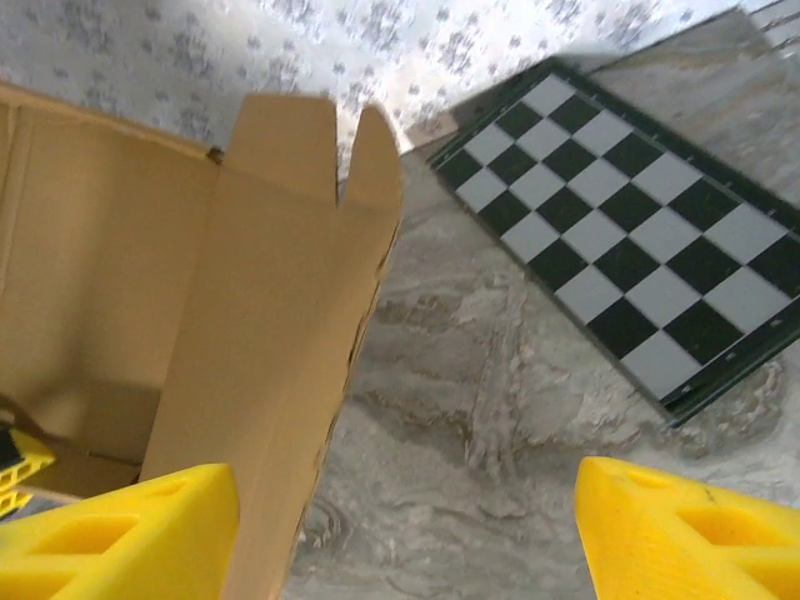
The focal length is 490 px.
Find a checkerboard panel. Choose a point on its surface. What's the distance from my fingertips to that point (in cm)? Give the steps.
Where the fingertips would meet: at (407, 485), depth ≈ 9.3 cm
Checkerboard panel: at (625, 226), depth ≈ 42.4 cm
Ahead = object depth - fingertip depth = 42.4 - 9.3 = 33.1 cm
Right of the fingertips ≈ 19.4 cm
Down from the fingertips ≈ -10.0 cm
Total distance = √(ahead² + right² + down²) = √(33.1² + 19.4² + (-10.0)²) = 39.6 cm
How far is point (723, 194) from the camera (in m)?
0.400
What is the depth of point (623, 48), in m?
0.533
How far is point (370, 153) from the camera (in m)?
0.199
